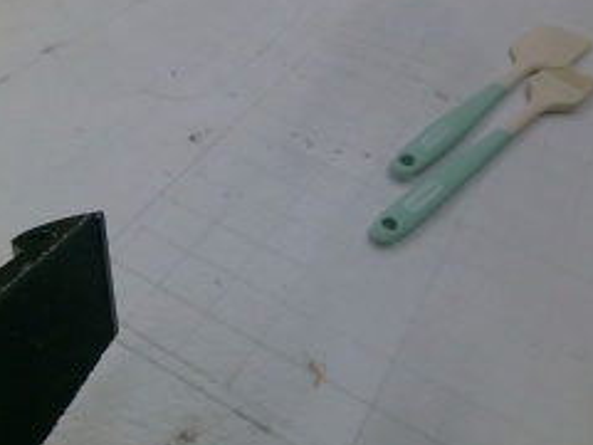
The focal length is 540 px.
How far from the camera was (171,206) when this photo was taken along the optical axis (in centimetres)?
24.4

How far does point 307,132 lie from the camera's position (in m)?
0.28

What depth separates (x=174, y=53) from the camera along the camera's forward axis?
12.70 inches

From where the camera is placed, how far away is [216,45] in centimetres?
33.0

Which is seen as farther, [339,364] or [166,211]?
[166,211]

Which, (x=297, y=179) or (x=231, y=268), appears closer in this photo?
(x=231, y=268)

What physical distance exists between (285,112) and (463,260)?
125mm

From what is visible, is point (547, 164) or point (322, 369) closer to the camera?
point (322, 369)

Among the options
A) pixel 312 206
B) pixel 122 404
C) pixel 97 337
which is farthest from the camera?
pixel 312 206

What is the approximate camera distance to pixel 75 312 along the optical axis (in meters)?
0.08

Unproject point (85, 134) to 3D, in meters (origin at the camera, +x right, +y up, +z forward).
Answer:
(-0.106, 0.044, 0.271)

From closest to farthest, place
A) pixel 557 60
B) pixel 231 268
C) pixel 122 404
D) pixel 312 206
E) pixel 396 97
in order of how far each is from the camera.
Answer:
pixel 122 404 < pixel 231 268 < pixel 312 206 < pixel 396 97 < pixel 557 60

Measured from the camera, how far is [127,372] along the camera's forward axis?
19.2cm

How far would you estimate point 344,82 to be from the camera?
31.3 centimetres

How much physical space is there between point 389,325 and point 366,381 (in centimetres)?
2.6

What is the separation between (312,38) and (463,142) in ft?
0.41

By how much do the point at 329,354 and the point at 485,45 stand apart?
252 millimetres

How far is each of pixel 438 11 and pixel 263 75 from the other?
15.4 cm

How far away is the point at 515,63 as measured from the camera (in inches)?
13.27

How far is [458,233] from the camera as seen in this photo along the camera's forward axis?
0.795 ft

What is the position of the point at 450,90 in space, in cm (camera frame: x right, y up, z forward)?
(9.3, 8.0, 31.6)

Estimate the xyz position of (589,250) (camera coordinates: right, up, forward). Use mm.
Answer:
(134, -13, 240)

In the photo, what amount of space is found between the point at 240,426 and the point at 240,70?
8.15 inches
